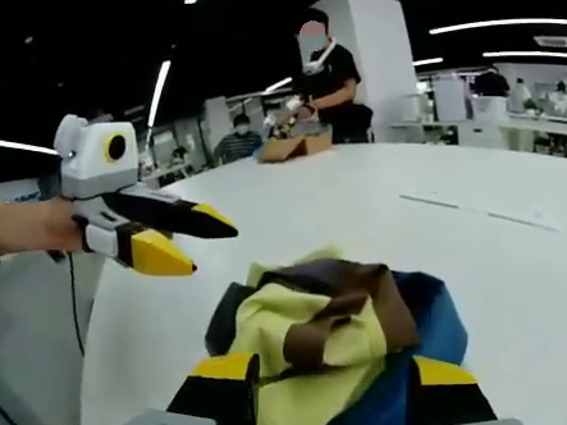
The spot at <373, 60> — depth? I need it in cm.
Estimated at 263.1 centimeters.

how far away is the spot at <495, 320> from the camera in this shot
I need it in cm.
15.1 centimeters.

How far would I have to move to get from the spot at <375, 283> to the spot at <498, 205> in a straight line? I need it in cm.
It's about 32.1 centimeters.

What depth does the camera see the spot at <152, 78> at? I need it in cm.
Depth: 421.6 centimeters.

